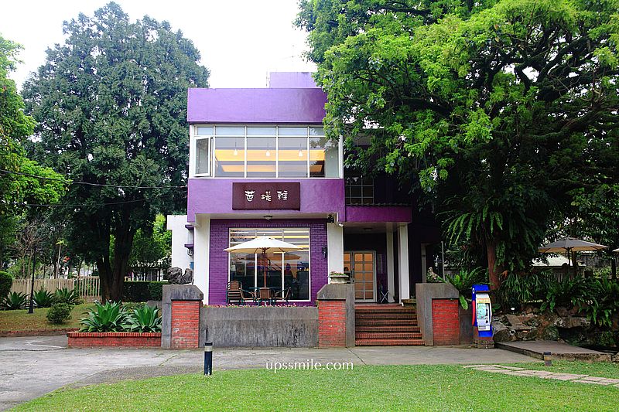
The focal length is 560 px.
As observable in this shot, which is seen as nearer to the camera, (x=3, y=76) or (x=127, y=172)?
(x=3, y=76)

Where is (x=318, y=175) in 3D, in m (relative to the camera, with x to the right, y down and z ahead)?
(0.29, -0.98, 18.27)

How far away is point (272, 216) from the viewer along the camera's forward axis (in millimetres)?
18328

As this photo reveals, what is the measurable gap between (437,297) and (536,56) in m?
6.27

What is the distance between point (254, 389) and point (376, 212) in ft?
35.4

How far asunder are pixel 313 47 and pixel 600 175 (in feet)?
30.0

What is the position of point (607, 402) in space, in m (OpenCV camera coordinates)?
(3.74, 2.46, 7.04)

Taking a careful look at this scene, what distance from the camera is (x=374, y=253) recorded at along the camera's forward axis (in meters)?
21.0

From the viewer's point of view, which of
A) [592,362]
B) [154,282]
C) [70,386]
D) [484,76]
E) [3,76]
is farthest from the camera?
[154,282]

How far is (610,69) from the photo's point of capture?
40.8 feet

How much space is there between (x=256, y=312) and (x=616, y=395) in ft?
27.6

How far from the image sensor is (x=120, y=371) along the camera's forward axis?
9.99 m

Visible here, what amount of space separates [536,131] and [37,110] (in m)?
21.2

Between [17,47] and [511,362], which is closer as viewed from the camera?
[511,362]

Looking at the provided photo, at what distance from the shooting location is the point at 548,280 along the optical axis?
48.5 feet

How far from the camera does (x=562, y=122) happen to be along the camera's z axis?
14164mm

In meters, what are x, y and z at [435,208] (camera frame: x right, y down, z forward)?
(4.02, 0.07, 17.95)

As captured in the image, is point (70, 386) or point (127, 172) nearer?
point (70, 386)

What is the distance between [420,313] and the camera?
48.1 ft

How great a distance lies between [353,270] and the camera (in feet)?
68.5

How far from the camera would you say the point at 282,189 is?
17797 mm

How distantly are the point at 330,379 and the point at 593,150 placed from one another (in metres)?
10.0

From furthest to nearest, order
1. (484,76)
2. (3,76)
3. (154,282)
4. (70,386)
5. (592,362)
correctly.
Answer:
1. (154,282)
2. (3,76)
3. (484,76)
4. (592,362)
5. (70,386)
